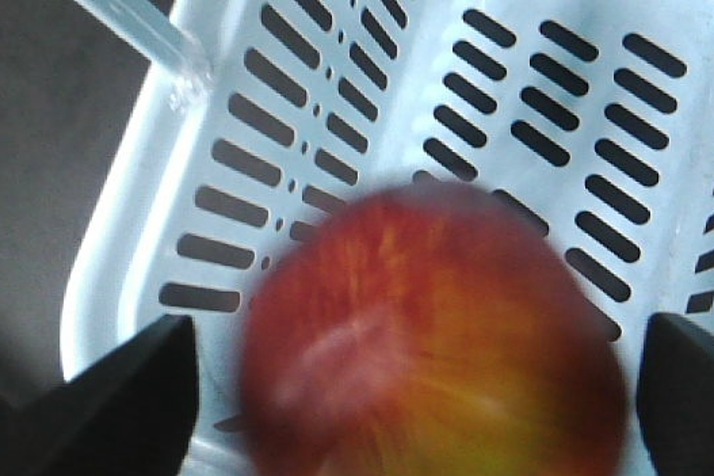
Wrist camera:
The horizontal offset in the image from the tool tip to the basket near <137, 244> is eight centimetres left.
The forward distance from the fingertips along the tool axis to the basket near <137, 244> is seven centimetres.
